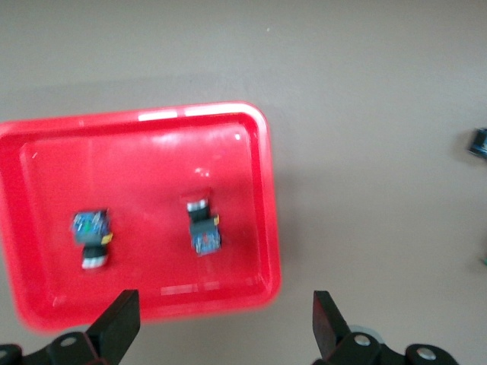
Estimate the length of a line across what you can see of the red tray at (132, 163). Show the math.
Actual size ≈ 26.1 cm
Edge pixels: (128, 112), (147, 319)
Apparent size = √((147 − 128)² + (319 − 112)²) = 208 px
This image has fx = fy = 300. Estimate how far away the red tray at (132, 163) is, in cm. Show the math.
Distance from the camera = focal length × actual size ÷ apparent size = 300 × 26.1 ÷ 208 = 37.6 cm
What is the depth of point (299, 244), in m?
0.407
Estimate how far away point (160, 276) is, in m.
0.399
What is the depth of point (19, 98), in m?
0.358
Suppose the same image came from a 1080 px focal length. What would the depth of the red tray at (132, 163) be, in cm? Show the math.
Distance from the camera = focal length × actual size ÷ apparent size = 1080 × 26.1 ÷ 208 = 135.5 cm
